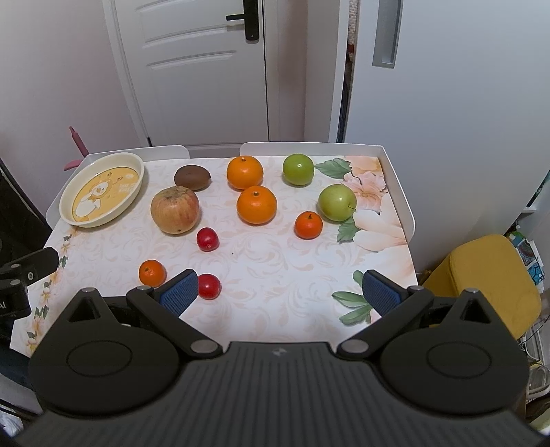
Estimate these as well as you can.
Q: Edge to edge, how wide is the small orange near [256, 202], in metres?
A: 0.057 metres
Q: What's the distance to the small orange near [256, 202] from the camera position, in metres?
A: 0.352 metres
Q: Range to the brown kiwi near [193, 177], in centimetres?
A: 40.8 centimetres
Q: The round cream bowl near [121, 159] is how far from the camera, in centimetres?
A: 46.3 centimetres
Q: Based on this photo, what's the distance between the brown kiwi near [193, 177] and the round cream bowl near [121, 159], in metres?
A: 0.209 metres
